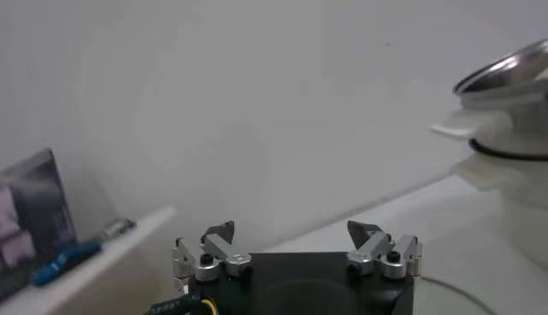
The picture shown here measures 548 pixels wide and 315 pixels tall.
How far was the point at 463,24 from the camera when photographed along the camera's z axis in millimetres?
566

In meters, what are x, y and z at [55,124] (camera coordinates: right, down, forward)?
(-0.570, -0.092, 0.716)

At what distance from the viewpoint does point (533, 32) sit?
556mm

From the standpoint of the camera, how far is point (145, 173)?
717 mm

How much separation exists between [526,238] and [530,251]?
1.8cm

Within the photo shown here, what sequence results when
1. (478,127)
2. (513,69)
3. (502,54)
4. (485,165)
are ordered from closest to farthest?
(478,127) < (485,165) < (513,69) < (502,54)

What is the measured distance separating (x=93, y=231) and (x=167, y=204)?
0.768ft

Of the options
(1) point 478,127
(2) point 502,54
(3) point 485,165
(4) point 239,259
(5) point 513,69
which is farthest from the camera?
(2) point 502,54

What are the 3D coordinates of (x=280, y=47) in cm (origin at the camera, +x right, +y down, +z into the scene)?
(0.8, -25.0, 62.3)

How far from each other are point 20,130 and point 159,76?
41.6 cm

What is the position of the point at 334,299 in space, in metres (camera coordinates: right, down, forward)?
(0.027, 0.064, 0.130)

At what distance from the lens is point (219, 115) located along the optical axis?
66.8cm

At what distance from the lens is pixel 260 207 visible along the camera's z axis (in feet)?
2.29

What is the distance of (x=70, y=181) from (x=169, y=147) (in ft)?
0.99

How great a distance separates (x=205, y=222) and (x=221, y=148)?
7.80 inches

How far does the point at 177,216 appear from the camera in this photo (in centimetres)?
72.9

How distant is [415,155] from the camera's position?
24.88 inches

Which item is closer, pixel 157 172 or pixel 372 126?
pixel 372 126

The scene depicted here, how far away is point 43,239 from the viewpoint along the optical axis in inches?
25.83

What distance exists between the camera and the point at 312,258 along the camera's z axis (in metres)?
0.17

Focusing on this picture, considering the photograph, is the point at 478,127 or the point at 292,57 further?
the point at 292,57

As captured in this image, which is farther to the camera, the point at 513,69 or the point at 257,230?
the point at 257,230

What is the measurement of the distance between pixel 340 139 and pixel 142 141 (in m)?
0.48
